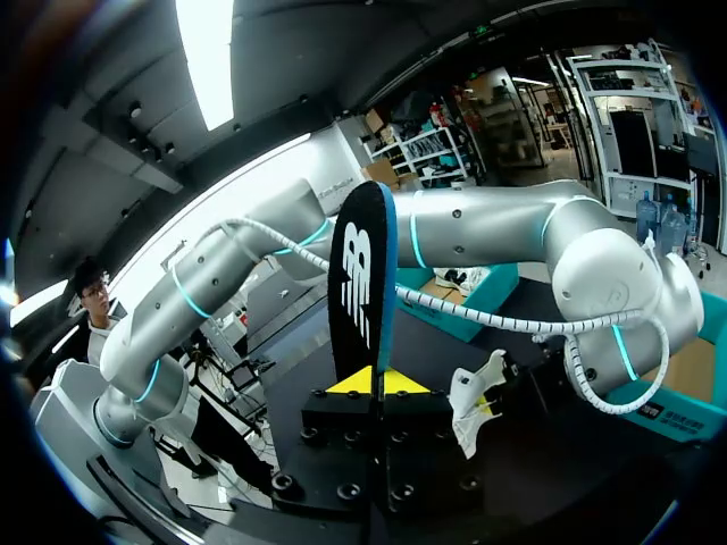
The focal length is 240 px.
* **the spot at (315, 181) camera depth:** 4.37 m.
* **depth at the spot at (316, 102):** 3.91 m.
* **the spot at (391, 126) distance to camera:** 3.50 m.
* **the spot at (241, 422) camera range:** 1.79 m.
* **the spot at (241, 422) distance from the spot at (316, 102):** 5.61 m.
